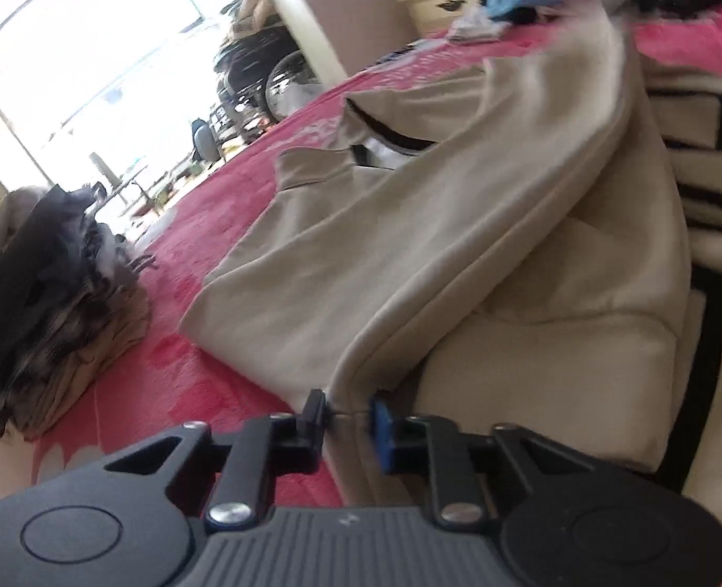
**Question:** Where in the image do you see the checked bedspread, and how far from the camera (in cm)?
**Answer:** There isn't a checked bedspread in this view.

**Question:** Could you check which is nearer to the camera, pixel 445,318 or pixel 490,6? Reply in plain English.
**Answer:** Comparing pixel 445,318 with pixel 490,6, the nearer to the camera is pixel 445,318.

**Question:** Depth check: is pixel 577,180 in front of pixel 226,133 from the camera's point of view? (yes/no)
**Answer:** yes

